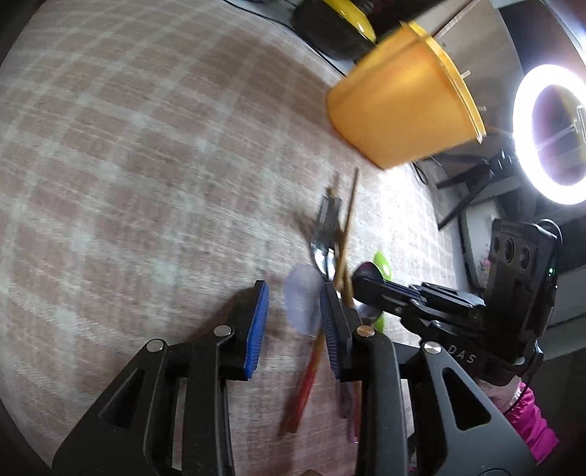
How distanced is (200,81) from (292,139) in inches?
3.50

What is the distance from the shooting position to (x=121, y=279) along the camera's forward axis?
8.0cm

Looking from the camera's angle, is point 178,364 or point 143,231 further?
point 143,231

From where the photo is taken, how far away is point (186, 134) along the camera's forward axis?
11.7 centimetres

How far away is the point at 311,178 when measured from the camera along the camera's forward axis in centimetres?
17.4

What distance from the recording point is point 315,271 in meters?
0.153

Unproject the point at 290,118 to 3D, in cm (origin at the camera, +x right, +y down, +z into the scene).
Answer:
(-0.2, -9.8, 17.8)

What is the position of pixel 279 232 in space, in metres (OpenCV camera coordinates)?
(-0.009, 0.001, 0.143)

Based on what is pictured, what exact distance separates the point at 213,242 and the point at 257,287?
0.033m

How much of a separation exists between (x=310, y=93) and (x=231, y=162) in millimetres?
144

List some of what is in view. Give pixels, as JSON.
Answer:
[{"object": "clear spoon", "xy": [301, 297]}, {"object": "bright ring light", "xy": [549, 132]}]

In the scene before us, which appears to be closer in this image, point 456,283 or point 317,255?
point 317,255

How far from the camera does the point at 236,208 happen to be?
128 mm

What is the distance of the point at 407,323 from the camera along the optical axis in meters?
0.127

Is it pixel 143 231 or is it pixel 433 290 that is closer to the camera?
pixel 143 231

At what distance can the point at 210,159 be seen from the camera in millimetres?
124

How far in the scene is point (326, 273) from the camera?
0.157 m

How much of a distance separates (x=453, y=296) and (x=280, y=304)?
0.152 meters
